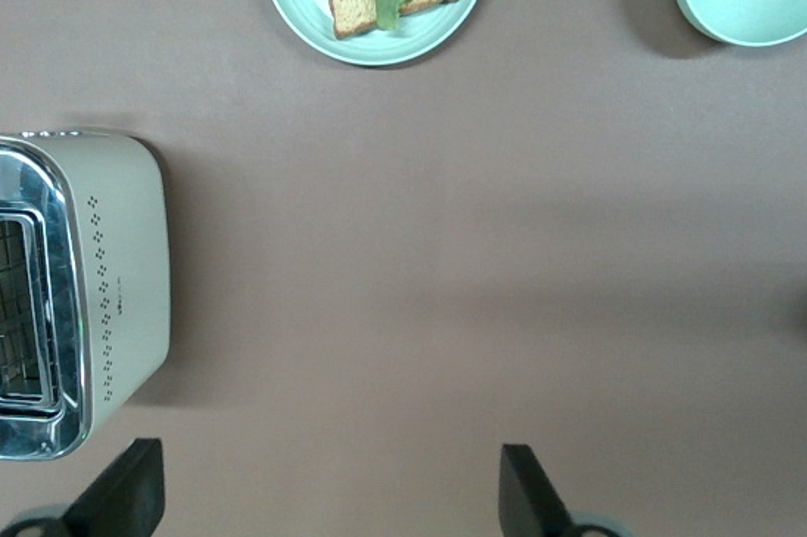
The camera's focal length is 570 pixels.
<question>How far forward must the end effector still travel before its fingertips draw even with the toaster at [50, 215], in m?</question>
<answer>0.242</answer>
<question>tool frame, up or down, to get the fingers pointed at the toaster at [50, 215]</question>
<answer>up</answer>
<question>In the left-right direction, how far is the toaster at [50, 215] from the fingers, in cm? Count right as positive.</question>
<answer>-21.3</answer>
